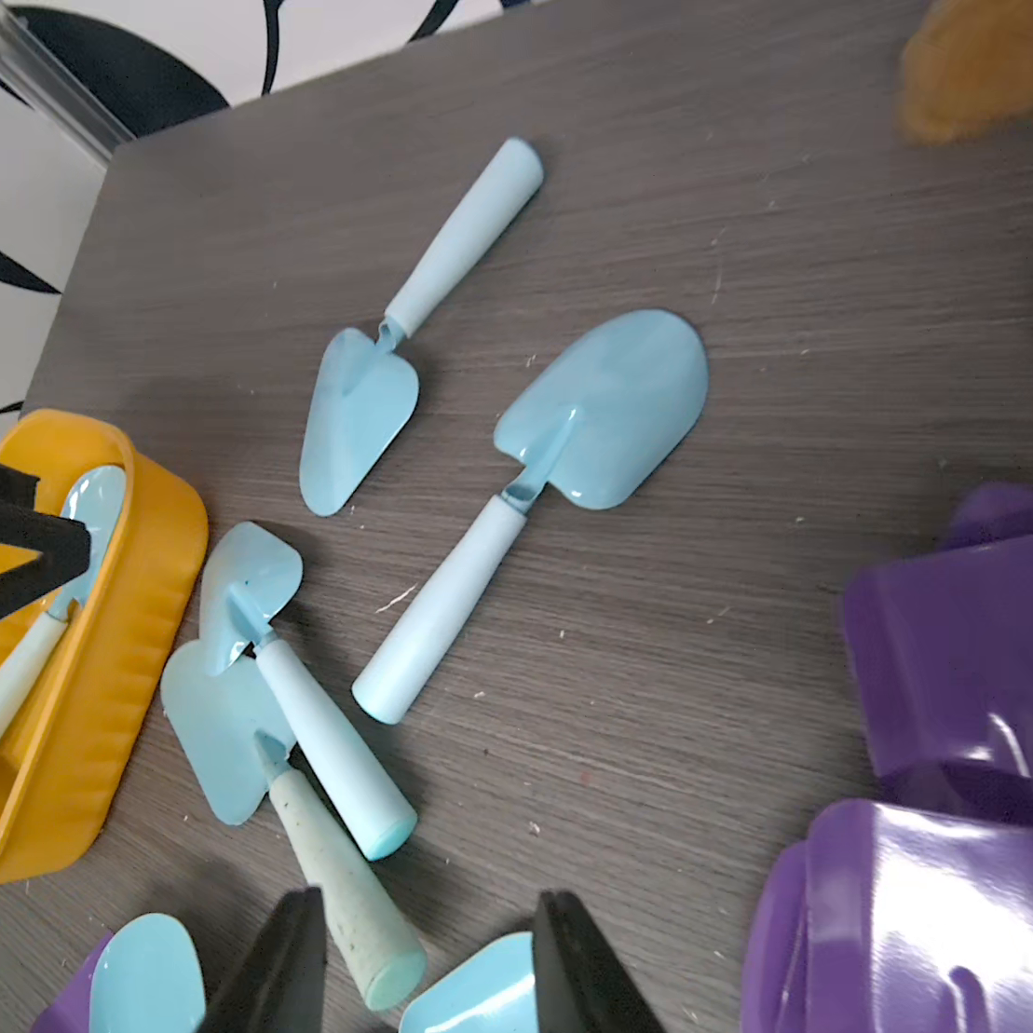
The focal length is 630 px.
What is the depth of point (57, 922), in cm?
35.6
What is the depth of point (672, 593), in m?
0.238
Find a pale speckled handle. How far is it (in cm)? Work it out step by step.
Position in the image: (351, 901)
Endpoints: (287, 766), (407, 1001)
Size in the image = √((407 - 287)² + (1001 - 766)²) = 264 px
True size ≈ 10.5 cm
Distance = focal length × true size / size in the image = 630 × 10.5 / 264 = 25.1 cm
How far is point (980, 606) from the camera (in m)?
0.171
